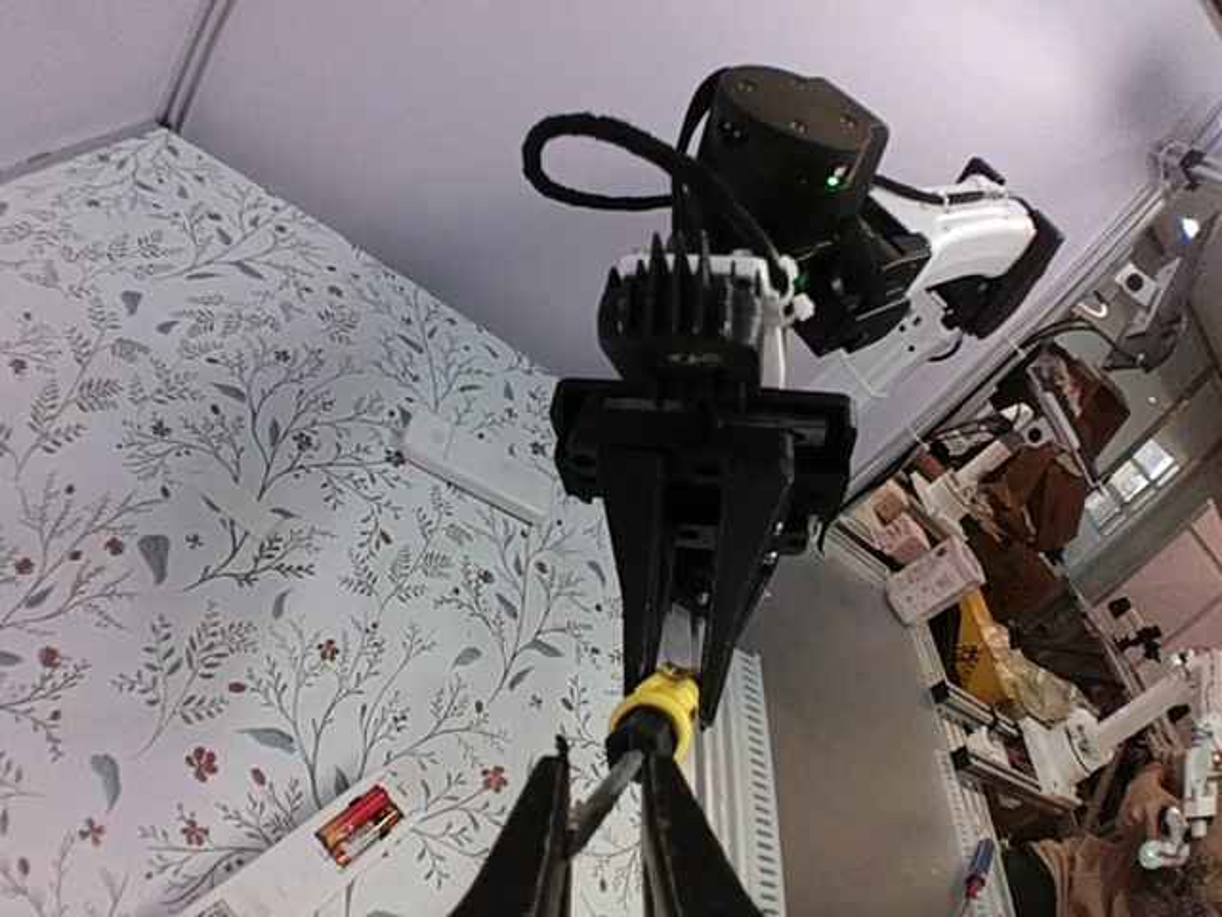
Sanity check: how long is the white remote really? [inches] Digits only. 5.1
